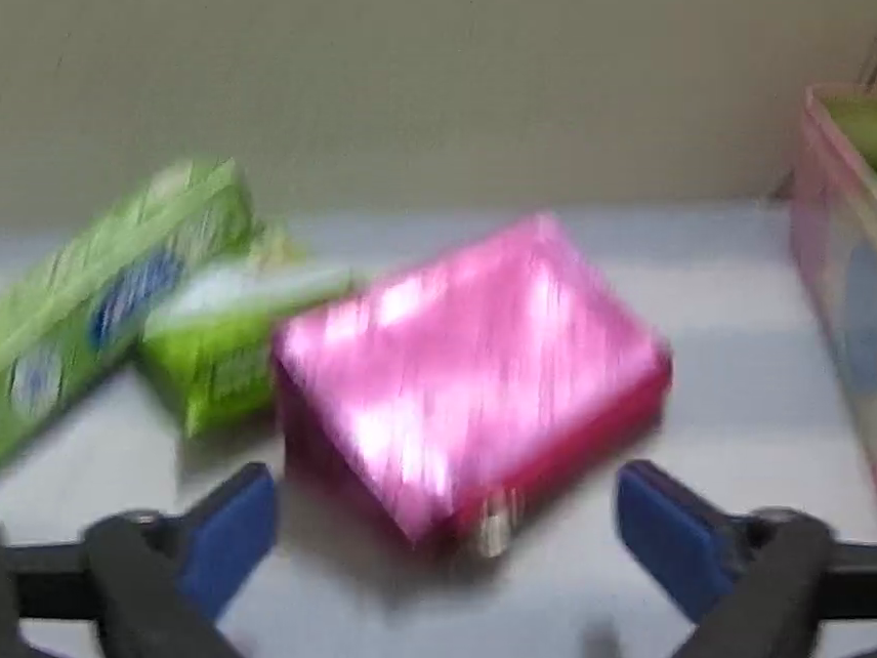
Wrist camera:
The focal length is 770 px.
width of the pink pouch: 2.8 inches
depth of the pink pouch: 7.5 inches
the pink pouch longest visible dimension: 4.2 inches
